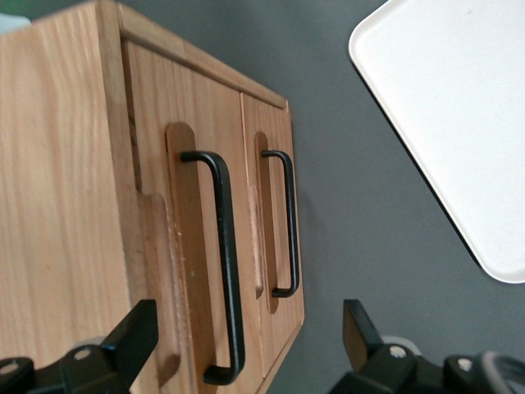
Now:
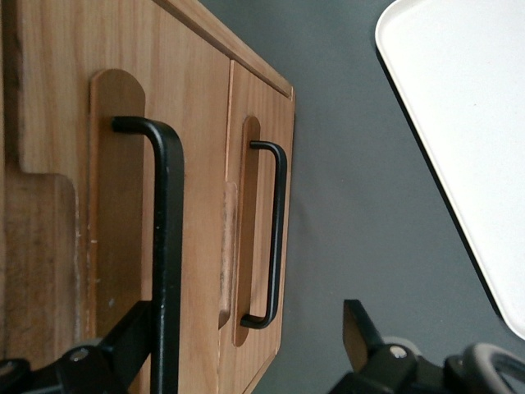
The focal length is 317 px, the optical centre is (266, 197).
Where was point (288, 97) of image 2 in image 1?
[284, 109]
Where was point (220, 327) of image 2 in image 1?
[257, 298]
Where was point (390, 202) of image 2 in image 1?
[379, 185]
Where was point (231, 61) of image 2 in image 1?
[240, 94]
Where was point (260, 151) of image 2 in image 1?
[269, 158]
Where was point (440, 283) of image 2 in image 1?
[429, 246]
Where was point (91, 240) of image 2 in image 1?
[178, 233]
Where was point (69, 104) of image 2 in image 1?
[157, 149]
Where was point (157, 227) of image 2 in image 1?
[218, 218]
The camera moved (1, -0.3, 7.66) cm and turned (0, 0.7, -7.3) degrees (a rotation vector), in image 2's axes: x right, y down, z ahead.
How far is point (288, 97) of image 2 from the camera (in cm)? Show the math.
Same point in image 1: (284, 109)
Lens distortion: small
Without the rotation = (284, 109) rotated by (0, -0.7, 7.3) degrees = (291, 112)
Disparity in y = 112 - 97 = 15 px
Pixels from centre = 112 - 197 = -85 px
Depth = (focal length * move down - pixels from centre * move ahead) / disparity = (317 * (-0.3) - (-85) * 7.66) / 15 = (-95.1 - (-651.1)) / 15 = 556 / 15 = 37.1 cm
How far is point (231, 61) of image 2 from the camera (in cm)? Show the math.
Same point in image 1: (240, 94)
Lens distortion: small
Without the rotation = (240, 94) rotated by (0, -0.7, 7.3) degrees = (249, 91)
Disparity in y = 91 - 61 = 30 px
Pixels from centre = 91 - 197 = -106 px
Depth = (focal length * move down - pixels from centre * move ahead) / disparity = (317 * (-0.3) - (-106) * 7.66) / 30 = (-95.1 - (-811.96)) / 30 = 716.86 / 30 = 23.9 cm
